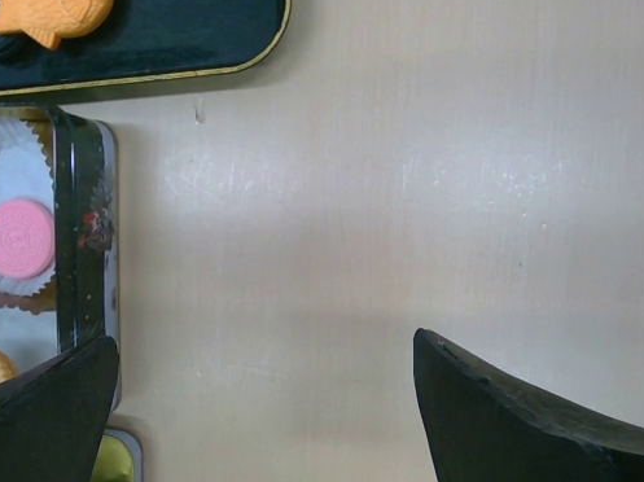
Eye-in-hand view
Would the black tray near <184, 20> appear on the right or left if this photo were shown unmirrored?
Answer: left
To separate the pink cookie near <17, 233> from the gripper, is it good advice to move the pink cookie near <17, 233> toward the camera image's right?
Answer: no
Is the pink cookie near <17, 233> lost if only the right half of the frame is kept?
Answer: yes
